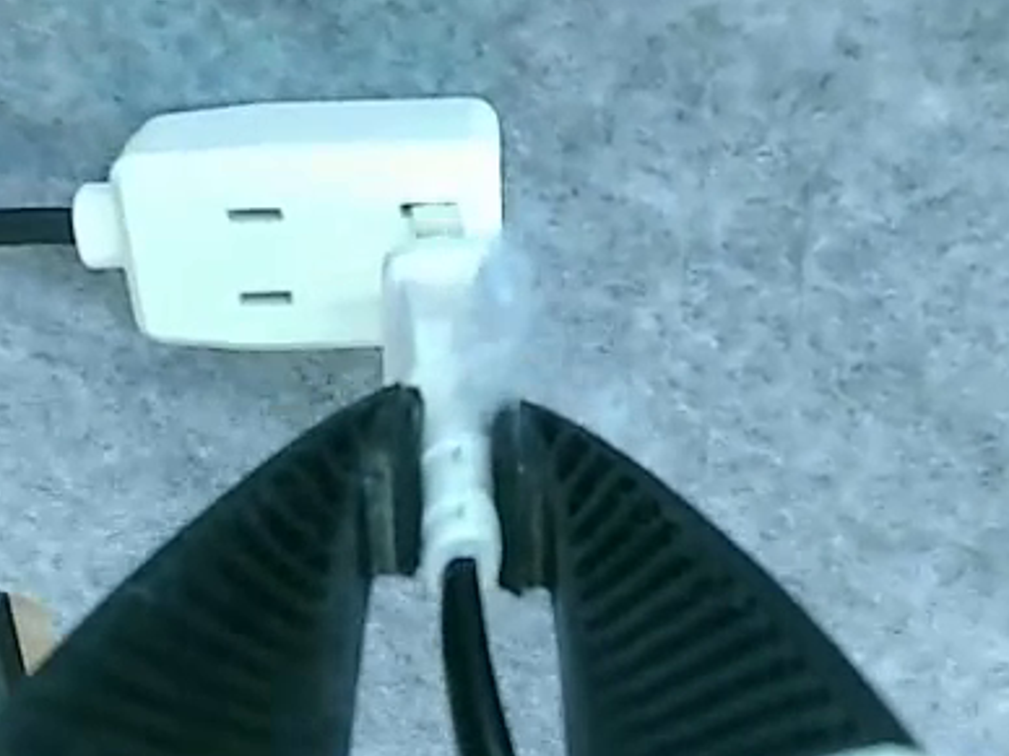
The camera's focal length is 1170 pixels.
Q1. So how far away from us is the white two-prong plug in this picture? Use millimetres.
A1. approximately 132 mm

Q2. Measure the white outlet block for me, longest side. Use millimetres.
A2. approximately 57 mm

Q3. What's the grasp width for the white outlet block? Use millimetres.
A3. approximately 32 mm

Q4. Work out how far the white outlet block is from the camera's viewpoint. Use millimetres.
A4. approximately 147 mm

